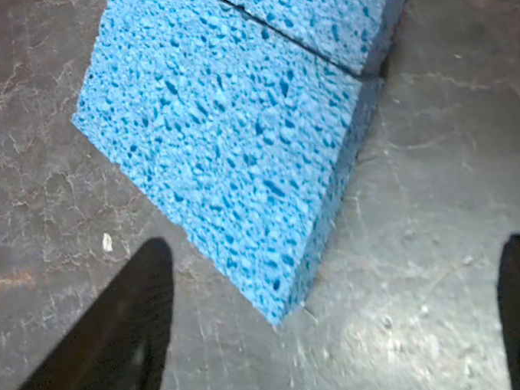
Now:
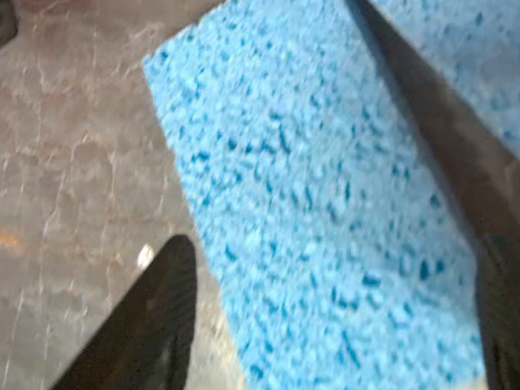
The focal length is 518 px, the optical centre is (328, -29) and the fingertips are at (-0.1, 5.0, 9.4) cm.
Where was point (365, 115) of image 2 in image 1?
[204, 21]
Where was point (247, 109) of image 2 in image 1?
[143, 89]
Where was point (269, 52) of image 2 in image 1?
[136, 38]
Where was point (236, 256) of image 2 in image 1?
[182, 195]
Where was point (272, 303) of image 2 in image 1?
[216, 205]
